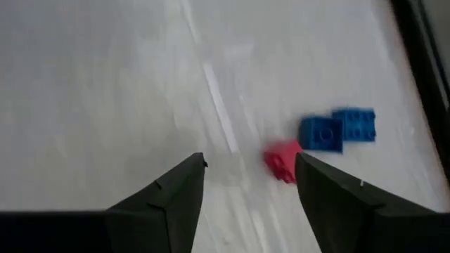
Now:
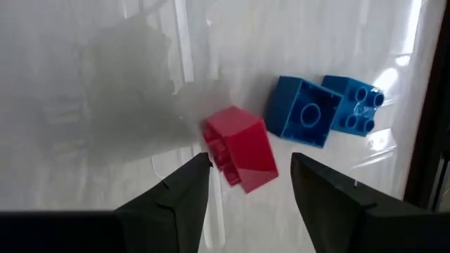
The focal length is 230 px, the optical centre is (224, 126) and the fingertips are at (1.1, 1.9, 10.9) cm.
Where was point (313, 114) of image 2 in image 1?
[328, 133]
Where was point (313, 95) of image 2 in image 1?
[325, 123]
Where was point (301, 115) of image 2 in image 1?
[320, 136]
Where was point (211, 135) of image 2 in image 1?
[269, 158]
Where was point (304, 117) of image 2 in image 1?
[323, 136]
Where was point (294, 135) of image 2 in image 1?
[319, 148]
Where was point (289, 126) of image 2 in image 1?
[315, 144]
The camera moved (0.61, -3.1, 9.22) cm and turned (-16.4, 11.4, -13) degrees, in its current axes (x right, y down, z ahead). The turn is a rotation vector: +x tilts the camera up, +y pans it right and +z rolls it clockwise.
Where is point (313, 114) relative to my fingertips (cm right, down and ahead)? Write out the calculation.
In image 1: (328, 133)
Lens distortion: small
Corrected for the turn = (328, 133) rotated by (16.4, -11.4, 13) degrees = (282, 85)
Disparity in x = 282 - 313 = -31 px
Pixels from centre = 282 - 224 = 58 px
Depth = (focal length * move right - pixels from centre * move ahead) / disparity = (230 * 0.61 - 58 * 9.22) / (-31) = (140.3 - 534.76) / (-31) = -394.46 / (-31) = 12.7 cm
Right of the camera = (x - centre x) * depth / focal length = (313 - 224) * 12.7 / 230 = 4.9 cm
Down from the camera = (y - centre y) * depth / focal length = (114 - 126) * 12.7 / 230 = -0.7 cm
From the fingertips = (right, down, depth) - fingertips = (4.9, -0.7, 12.7) - (1.1, 1.9, 10.9) = (3.8, -2.6, 1.8) cm
Would the fingertips close on that exact spot? no
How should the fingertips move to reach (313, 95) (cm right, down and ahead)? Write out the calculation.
In image 1: (325, 123)
Lens distortion: small
Corrected for the turn = (325, 123) rotated by (16.4, -11.4, 13) degrees = (282, 75)
Disparity in x = 282 - 313 = -31 px
Pixels from centre = 282 - 224 = 58 px
Depth = (focal length * move right - pixels from centre * move ahead) / disparity = (230 * 0.61 - 58 * 9.22) / (-31) = (140.3 - 534.76) / (-31) = -394.46 / (-31) = 12.7 cm
Right of the camera = (x - centre x) * depth / focal length = (313 - 224) * 12.7 / 230 = 4.9 cm
Down from the camera = (y - centre y) * depth / focal length = (95 - 126) * 12.7 / 230 = -1.7 cm
From the fingertips = (right, down, depth) - fingertips = (4.9, -1.7, 12.7) - (1.1, 1.9, 10.9) = (3.8, -3.6, 1.8) cm
Would the fingertips close on that exact spot? no
